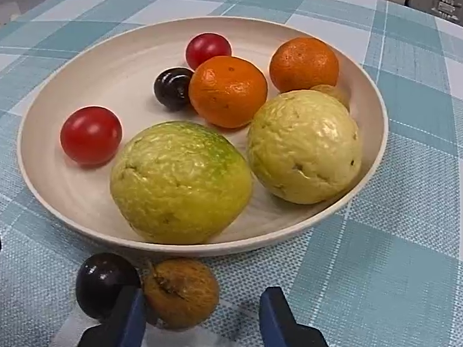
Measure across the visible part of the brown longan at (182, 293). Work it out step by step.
Real span ~ 2.6 cm
Endpoints: (174, 259), (190, 327)
Span in pixels = sqrt((190 - 174)**2 + (327 - 259)**2) = 70 px
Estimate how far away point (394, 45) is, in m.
0.27
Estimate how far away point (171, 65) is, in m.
0.25
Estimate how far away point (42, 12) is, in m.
0.39
